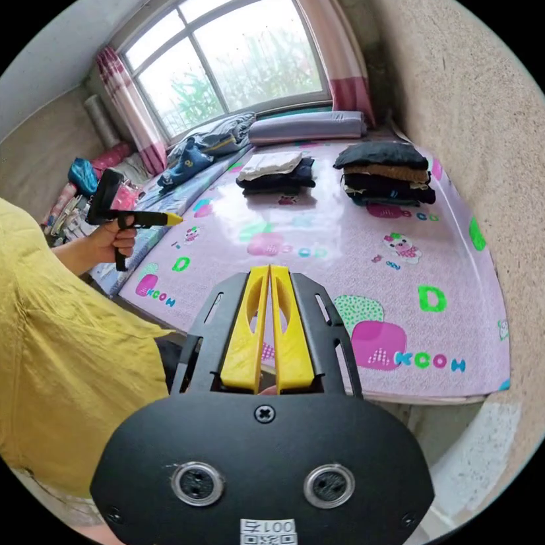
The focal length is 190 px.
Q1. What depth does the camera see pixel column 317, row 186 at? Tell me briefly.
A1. The z-distance from the camera to pixel column 317, row 186 is 88.6 centimetres.

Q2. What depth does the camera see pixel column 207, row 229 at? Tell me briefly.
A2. The z-distance from the camera to pixel column 207, row 229 is 90.1 centimetres.

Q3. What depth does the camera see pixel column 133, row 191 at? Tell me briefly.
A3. The z-distance from the camera to pixel column 133, row 191 is 141.0 centimetres.

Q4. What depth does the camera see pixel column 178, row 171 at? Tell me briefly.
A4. The z-distance from the camera to pixel column 178, row 171 is 131.6 centimetres.

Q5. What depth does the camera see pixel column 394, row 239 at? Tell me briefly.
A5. The z-distance from the camera to pixel column 394, row 239 is 58.1 centimetres.

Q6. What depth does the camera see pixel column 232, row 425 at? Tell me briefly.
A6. The z-distance from the camera to pixel column 232, row 425 is 4.2 centimetres.

